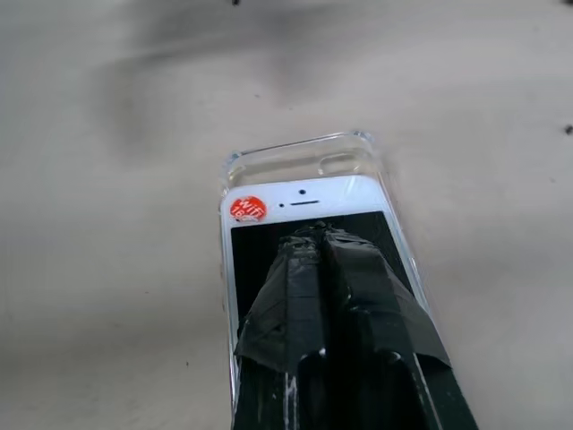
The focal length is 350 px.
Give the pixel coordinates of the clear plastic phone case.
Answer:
(299, 154)

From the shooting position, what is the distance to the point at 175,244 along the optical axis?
4.69 inches

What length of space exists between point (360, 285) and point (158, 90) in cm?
13.4

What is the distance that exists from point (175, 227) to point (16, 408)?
0.216 feet

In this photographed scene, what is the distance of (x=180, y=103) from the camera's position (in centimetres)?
15.2

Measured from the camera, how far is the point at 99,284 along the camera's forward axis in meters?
0.112

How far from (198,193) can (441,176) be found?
88mm

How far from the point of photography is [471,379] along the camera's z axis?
3.55 inches

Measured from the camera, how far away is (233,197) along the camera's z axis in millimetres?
121

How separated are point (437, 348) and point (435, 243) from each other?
0.061m

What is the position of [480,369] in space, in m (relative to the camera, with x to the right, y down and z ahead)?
(0.052, 0.040, 0.091)

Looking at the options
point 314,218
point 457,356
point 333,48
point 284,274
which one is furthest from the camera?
point 333,48

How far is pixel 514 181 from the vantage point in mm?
120

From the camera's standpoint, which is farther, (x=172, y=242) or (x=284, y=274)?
(x=172, y=242)

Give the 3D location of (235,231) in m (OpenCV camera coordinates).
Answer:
(-0.015, 0.006, 0.115)

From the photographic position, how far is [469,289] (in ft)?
0.341

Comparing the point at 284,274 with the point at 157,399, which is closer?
the point at 284,274

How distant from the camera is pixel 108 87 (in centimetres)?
15.8
